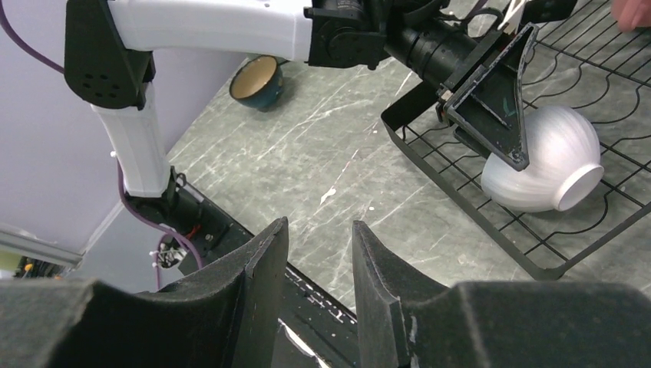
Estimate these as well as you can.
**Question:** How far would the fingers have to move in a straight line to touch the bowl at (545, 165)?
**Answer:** 254 millimeters

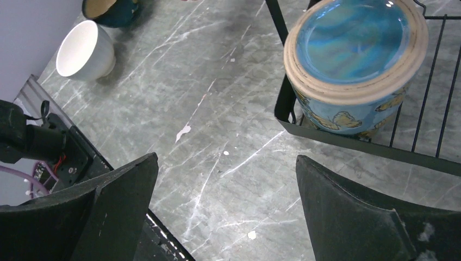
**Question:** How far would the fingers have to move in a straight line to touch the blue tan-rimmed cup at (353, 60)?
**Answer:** 99 millimeters

